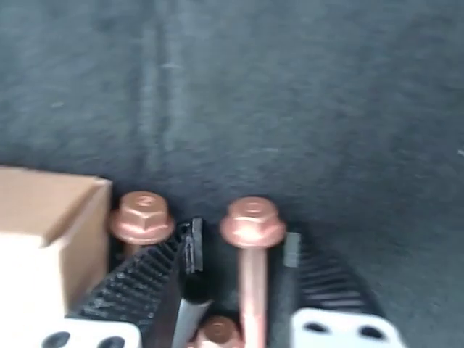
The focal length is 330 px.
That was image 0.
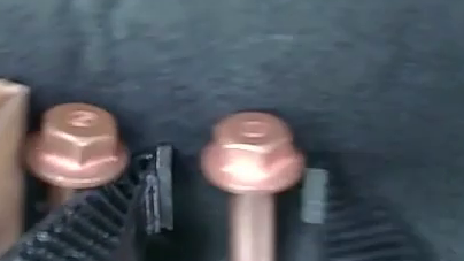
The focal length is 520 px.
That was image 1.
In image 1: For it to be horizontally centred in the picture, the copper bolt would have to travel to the right.
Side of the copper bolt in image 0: left.
